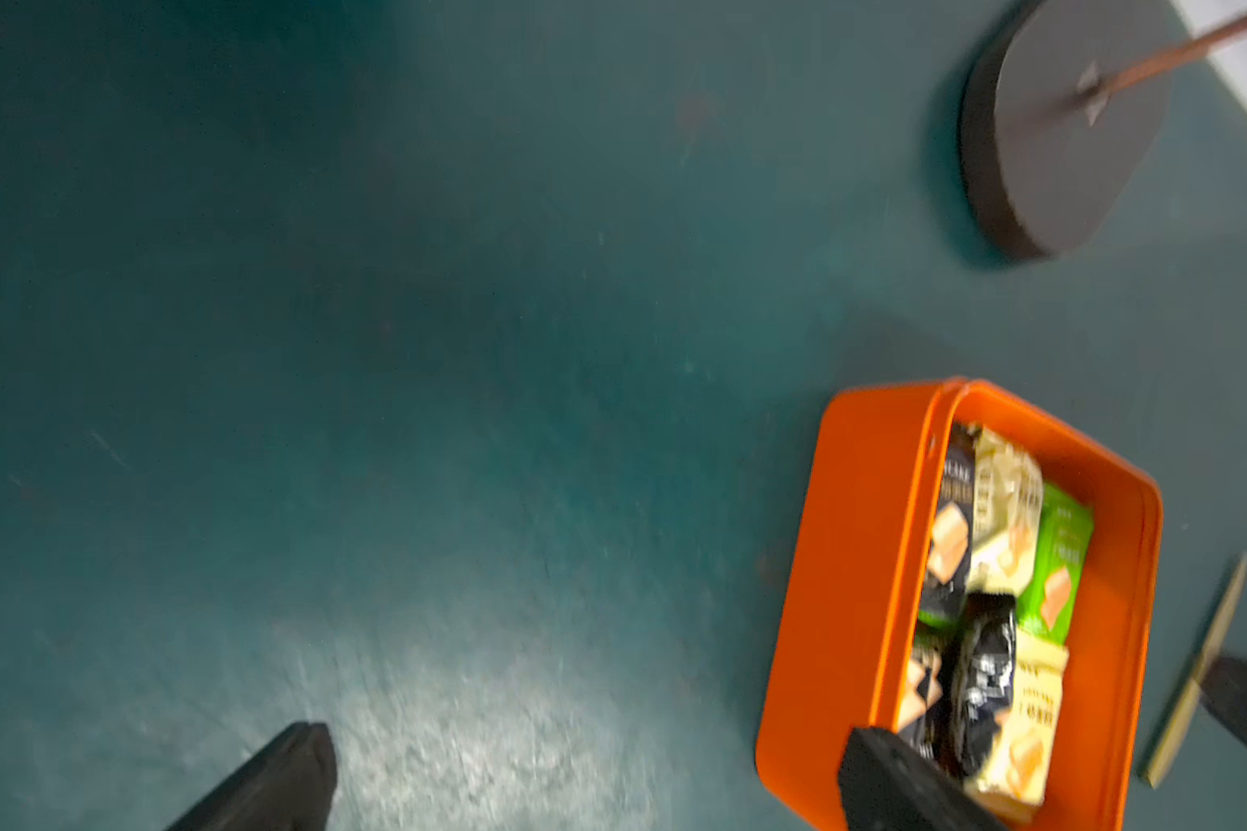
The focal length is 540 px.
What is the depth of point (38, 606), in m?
0.141
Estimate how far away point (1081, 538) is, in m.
0.290
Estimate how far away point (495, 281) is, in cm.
18.8
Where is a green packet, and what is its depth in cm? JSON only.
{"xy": [1044, 614], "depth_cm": 28.0}
